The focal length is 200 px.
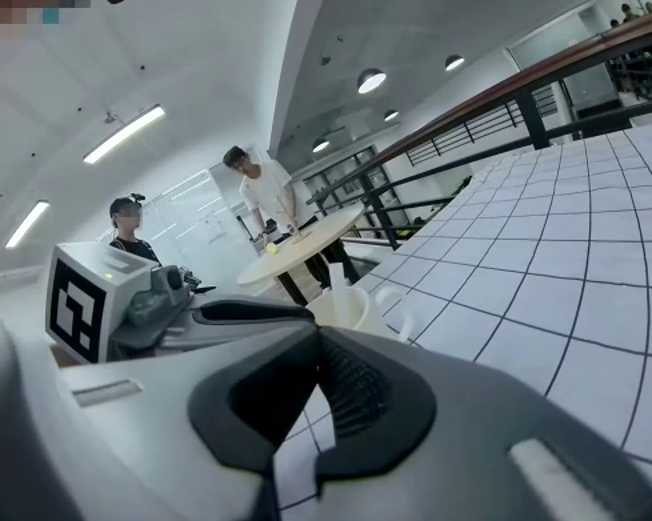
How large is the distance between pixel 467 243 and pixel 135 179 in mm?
4265

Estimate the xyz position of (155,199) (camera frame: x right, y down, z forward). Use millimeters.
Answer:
(-2846, -932, 2611)

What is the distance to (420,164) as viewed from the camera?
22.393 ft

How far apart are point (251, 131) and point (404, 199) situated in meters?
5.590

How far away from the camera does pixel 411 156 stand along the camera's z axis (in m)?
6.923

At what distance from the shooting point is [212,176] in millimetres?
2889

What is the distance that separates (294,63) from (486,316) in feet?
7.036

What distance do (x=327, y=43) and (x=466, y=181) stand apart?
25.586 feet

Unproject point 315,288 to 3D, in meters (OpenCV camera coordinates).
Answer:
(-0.138, 0.370, 2.652)

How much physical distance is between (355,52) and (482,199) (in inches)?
166.95

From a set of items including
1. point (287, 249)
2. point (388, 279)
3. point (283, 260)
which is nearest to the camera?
point (388, 279)

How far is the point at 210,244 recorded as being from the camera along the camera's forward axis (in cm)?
304.2

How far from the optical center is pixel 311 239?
1133 mm

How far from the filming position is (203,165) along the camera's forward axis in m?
2.788

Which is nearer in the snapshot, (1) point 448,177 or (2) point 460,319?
(2) point 460,319

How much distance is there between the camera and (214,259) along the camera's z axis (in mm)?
3097

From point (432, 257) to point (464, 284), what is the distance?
0.317 feet

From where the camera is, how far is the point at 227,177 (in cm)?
302.3

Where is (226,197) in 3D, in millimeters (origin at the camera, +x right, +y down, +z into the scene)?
(-1744, -1057, 3142)

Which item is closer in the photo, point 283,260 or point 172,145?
point 283,260

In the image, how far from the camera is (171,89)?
1.811 metres

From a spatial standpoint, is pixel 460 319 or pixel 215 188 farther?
pixel 215 188

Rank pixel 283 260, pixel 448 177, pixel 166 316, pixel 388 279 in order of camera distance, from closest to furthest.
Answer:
pixel 166 316
pixel 388 279
pixel 283 260
pixel 448 177
